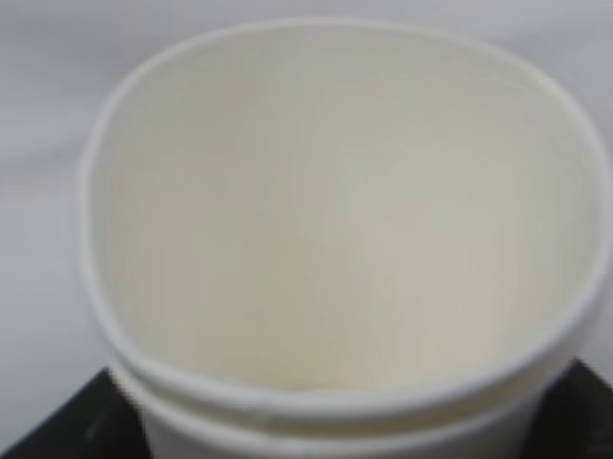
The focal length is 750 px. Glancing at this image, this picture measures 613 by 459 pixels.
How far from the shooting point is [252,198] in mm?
121

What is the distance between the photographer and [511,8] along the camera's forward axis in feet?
1.386

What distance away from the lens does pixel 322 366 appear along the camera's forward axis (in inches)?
6.01

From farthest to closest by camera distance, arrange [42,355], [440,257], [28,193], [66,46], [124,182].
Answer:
[66,46] > [28,193] > [42,355] > [440,257] > [124,182]

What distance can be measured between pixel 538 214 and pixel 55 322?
0.170m

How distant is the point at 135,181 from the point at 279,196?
2.9cm

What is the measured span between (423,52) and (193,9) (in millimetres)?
328

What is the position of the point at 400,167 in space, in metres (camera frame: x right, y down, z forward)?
(0.015, -0.010, 0.118)

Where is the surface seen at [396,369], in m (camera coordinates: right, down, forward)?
(0.017, 0.027, 0.146)

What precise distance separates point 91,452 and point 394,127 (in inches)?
2.45

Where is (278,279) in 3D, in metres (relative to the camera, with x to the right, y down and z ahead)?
(-0.005, 0.009, 0.135)

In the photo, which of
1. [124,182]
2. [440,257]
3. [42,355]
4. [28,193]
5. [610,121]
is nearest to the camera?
[124,182]

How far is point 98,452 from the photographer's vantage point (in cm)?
8.5

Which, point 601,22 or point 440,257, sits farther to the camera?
point 601,22

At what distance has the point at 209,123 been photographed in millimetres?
108

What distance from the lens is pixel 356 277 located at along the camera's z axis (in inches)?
5.33

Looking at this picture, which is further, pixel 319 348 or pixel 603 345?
pixel 603 345

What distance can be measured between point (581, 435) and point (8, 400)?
0.166 meters

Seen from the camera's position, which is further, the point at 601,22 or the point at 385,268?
the point at 601,22

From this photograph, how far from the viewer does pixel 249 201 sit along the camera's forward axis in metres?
0.121

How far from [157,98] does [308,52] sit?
0.078 feet

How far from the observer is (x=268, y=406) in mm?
67

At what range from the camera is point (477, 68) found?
0.104 meters
